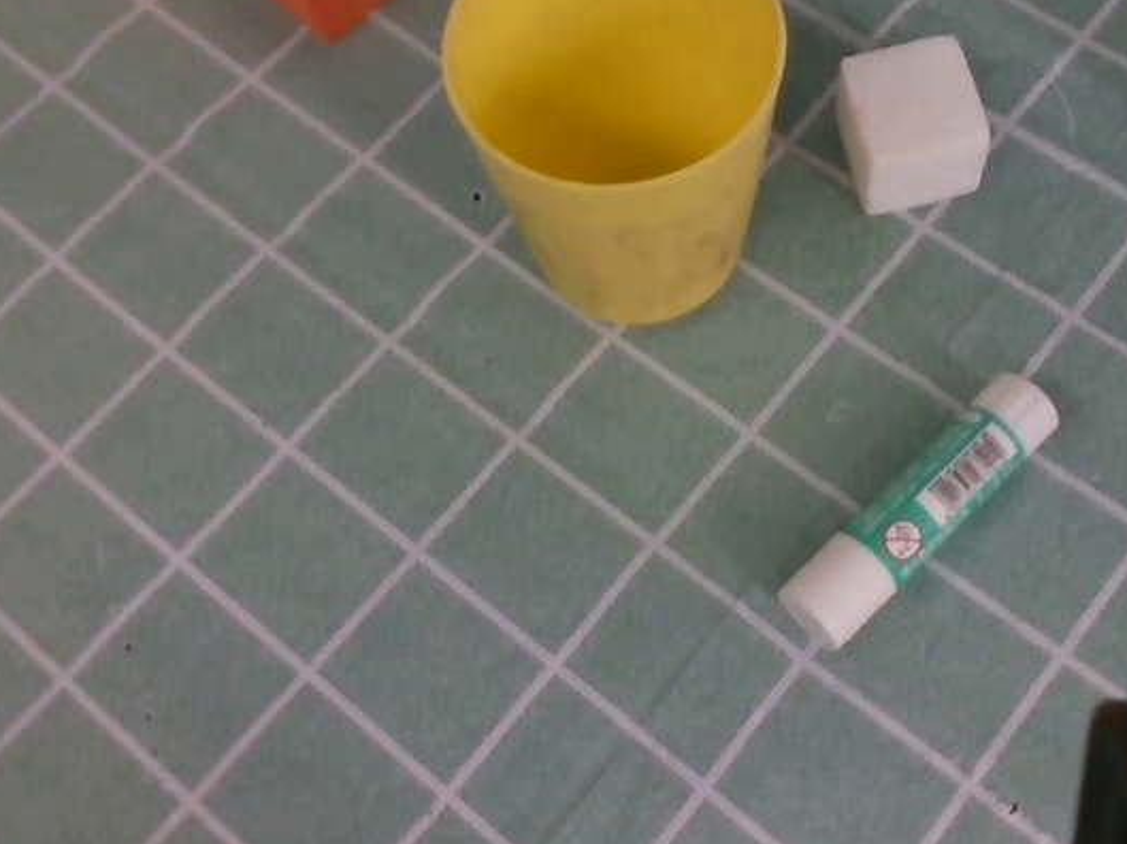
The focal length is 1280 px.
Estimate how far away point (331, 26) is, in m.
0.441
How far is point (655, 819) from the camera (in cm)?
34.8
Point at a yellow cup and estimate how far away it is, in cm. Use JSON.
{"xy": [616, 103], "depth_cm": 39.2}
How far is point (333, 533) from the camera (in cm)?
38.3
